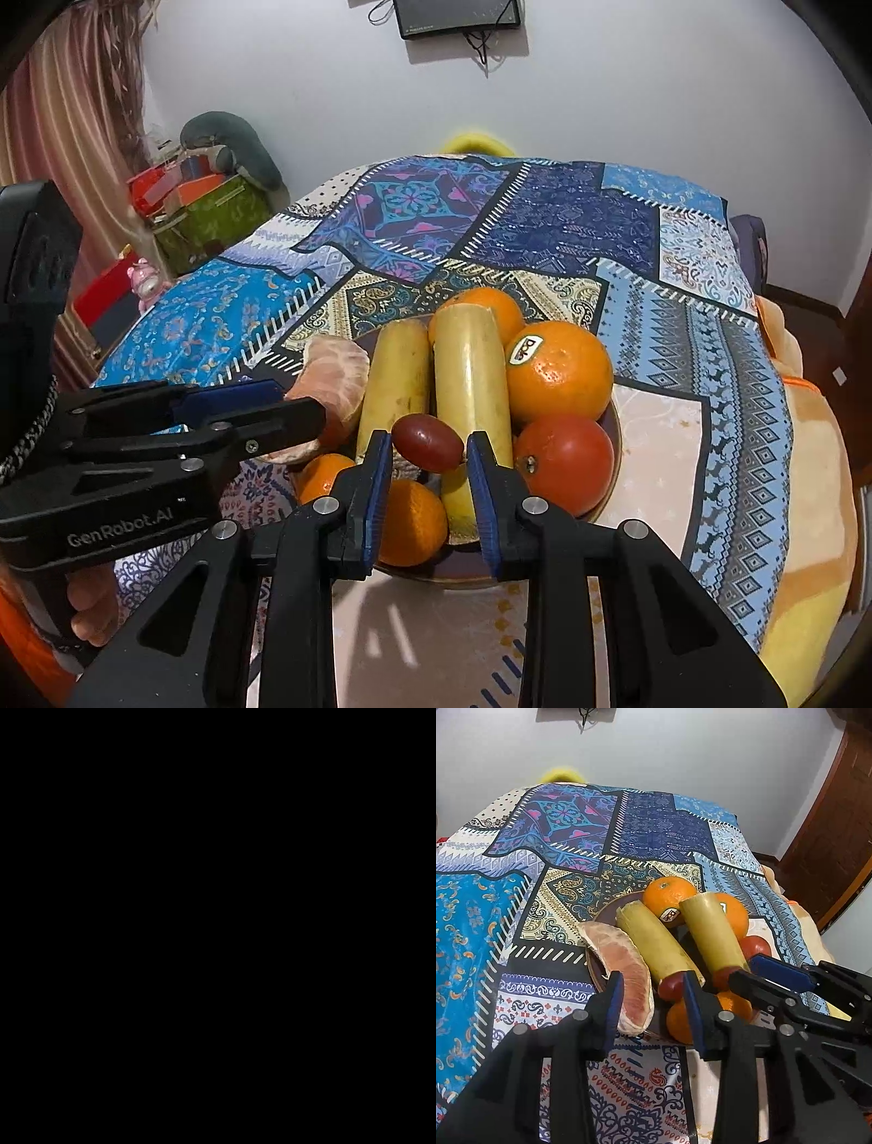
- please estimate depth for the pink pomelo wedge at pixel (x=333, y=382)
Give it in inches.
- That's 7.5 inches.
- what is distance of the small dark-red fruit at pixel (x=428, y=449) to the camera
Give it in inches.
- 4.5 inches or so.
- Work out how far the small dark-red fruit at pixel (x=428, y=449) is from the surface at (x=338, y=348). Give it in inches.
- roughly 4.8 inches
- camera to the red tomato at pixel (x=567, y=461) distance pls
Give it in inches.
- Roughly 4.9 inches from the viewpoint.
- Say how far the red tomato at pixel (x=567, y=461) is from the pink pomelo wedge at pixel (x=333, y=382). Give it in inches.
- Close to 5.2 inches.
